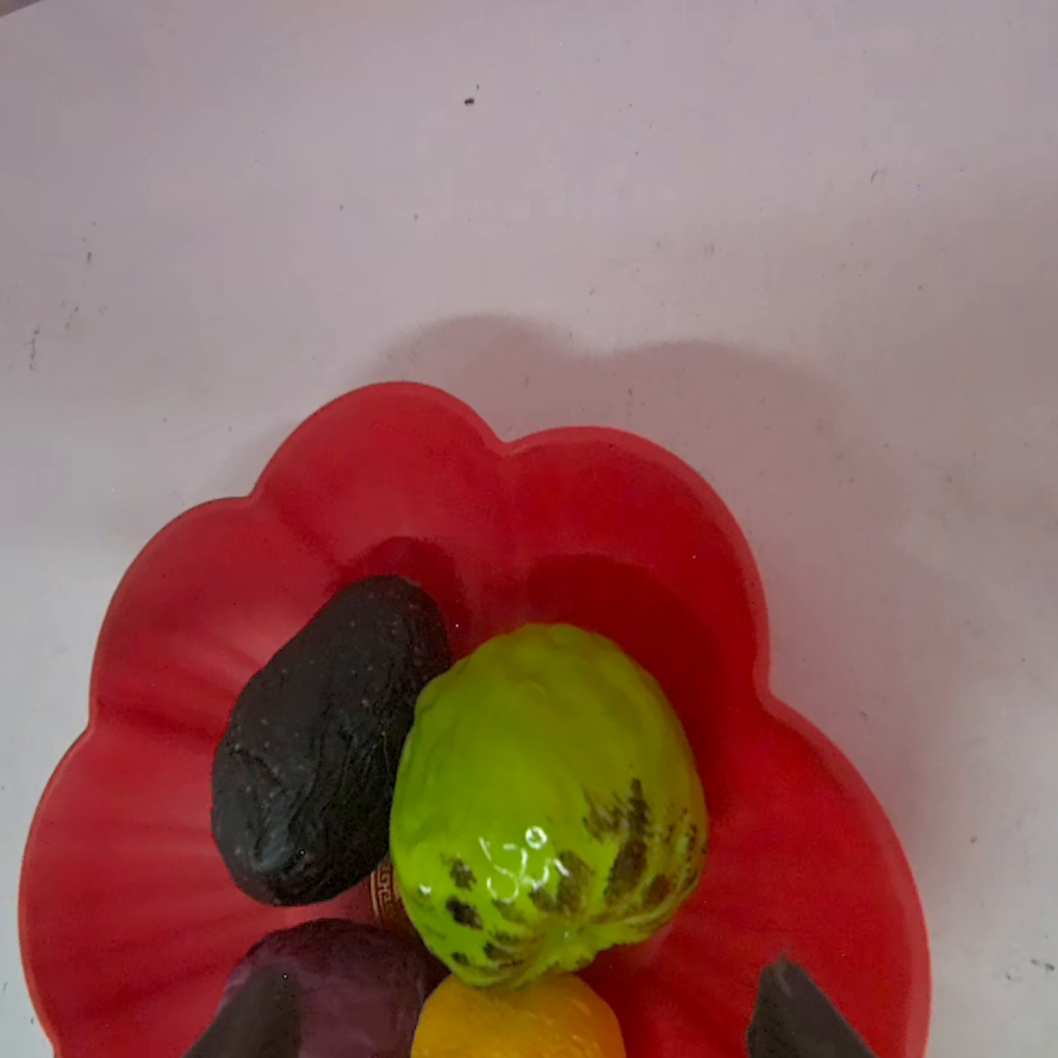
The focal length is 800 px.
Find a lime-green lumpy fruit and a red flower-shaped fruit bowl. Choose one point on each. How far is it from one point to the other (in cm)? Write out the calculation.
Lime-green lumpy fruit: at (548, 795), depth: about 15.8 cm
Red flower-shaped fruit bowl: at (564, 527), depth: about 21.6 cm
Gap across the image: about 5.1 cm
Depth gap = 21.6 - 15.8 = 5.8 cm
Distance = sqrt(gap across the image^2 + depth gap^2) = sqrt(5.1^2 + 5.8^2) = 7.7 cm
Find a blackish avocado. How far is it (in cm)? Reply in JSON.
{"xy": [318, 729], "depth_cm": 21.1}
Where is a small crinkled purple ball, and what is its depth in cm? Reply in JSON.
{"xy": [366, 978], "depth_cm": 21.1}
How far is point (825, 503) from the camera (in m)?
0.217
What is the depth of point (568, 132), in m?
0.280
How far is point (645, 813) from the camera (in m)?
0.161
